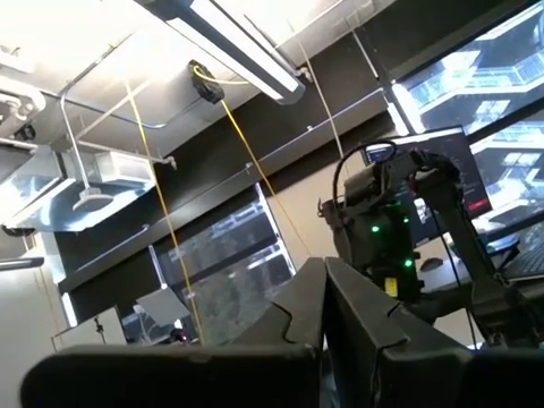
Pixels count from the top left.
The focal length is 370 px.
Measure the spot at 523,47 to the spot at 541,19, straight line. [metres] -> approximately 0.224m
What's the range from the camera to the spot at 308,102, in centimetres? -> approximately 323.3cm
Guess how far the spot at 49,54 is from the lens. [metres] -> approximately 2.312m
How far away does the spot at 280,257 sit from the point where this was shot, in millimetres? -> approximately 3369mm
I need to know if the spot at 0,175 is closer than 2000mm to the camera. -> nope
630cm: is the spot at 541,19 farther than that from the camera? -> nope
